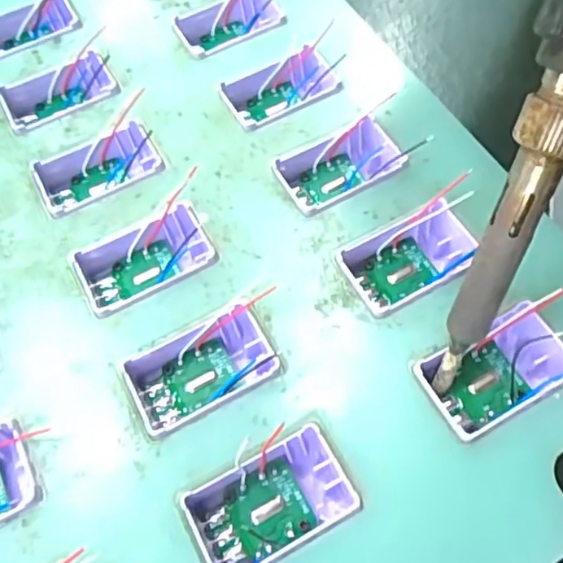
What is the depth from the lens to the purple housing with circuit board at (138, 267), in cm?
14.9
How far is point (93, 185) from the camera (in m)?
0.16
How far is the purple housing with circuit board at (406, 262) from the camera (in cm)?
14.7
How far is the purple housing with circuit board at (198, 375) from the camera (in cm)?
13.5
